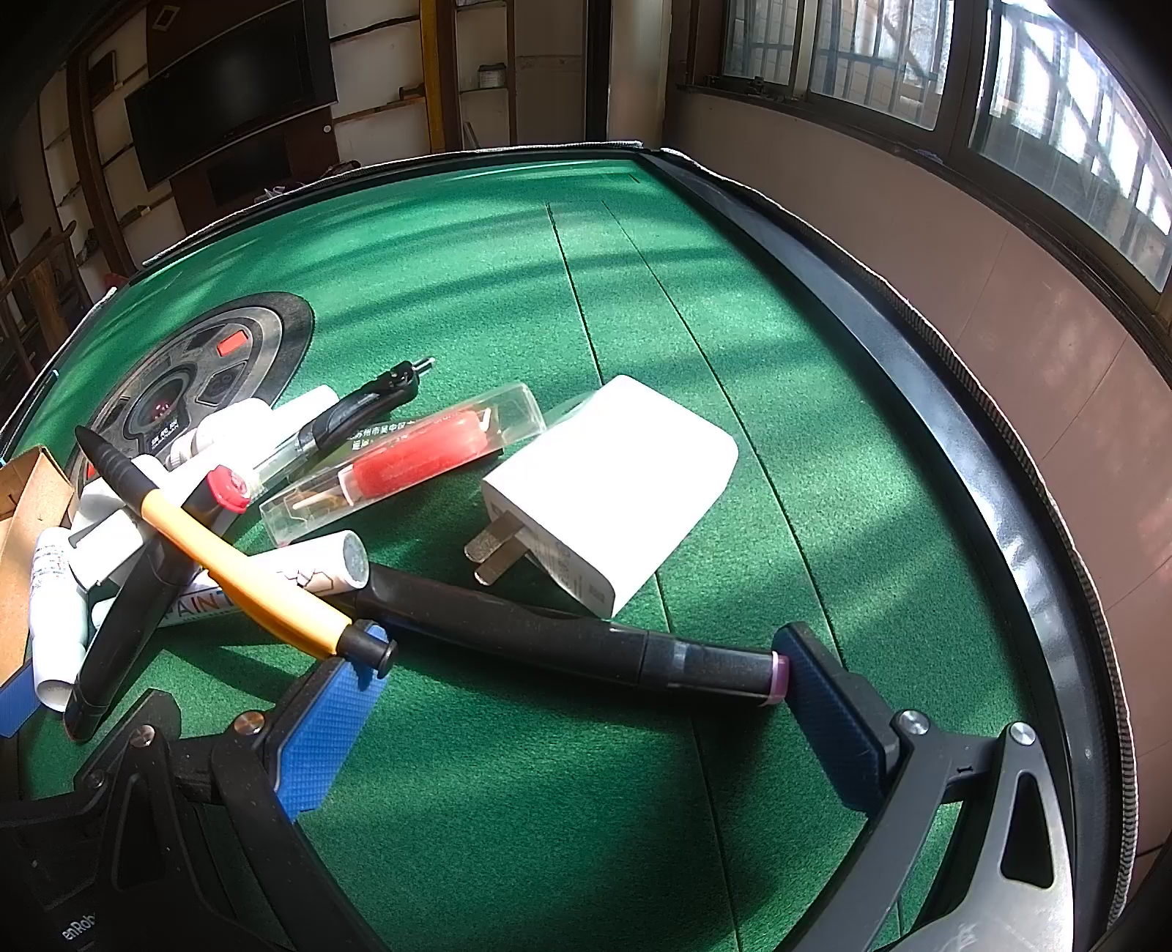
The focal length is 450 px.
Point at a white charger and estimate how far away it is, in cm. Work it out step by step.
Location: (616, 491)
Endpoints: (528, 443), (664, 560)
Apparent span = sqrt((664 - 528)^2 + (560 - 443)^2) = 179 px
True span: about 4.6 cm
Depth = focal length * true span / apparent span = 450 * 4.6 / 179 = 11.6 cm
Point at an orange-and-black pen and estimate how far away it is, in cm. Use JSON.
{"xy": [220, 557], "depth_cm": 8.0}
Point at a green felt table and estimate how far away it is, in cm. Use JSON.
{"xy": [733, 308], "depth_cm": 21.8}
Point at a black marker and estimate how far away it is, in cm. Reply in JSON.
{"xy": [557, 645], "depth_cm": 10.1}
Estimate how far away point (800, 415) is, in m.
0.169
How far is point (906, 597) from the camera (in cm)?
11.9
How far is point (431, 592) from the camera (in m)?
0.107
